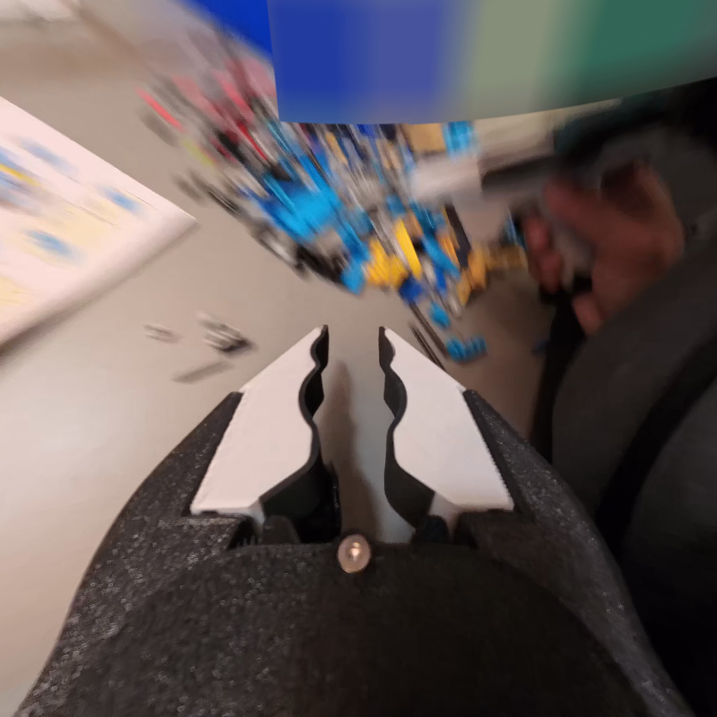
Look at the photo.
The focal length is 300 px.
depth check: the spot at pixel x=333, y=176 vs the spot at pixel x=325, y=535, which is farther
Reply in plain English. -> Of the spot at pixel x=333, y=176 and the spot at pixel x=325, y=535, the one farther from the camera is the spot at pixel x=333, y=176.
Farther one, the spot at pixel x=163, y=465 or the spot at pixel x=469, y=164? Reply in plain English. -> Comparing the spot at pixel x=163, y=465 with the spot at pixel x=469, y=164, the object at greater depth is the spot at pixel x=469, y=164.
Need to know the nearer one: the spot at pixel x=606, y=240 or the spot at pixel x=368, y=210. Reply in plain English. -> Between the spot at pixel x=606, y=240 and the spot at pixel x=368, y=210, the lens is nearest to the spot at pixel x=606, y=240.
Depth to the spot at pixel x=25, y=48, please. Reply in plain English. -> The spot at pixel x=25, y=48 is at a depth of 20.6 centimeters.
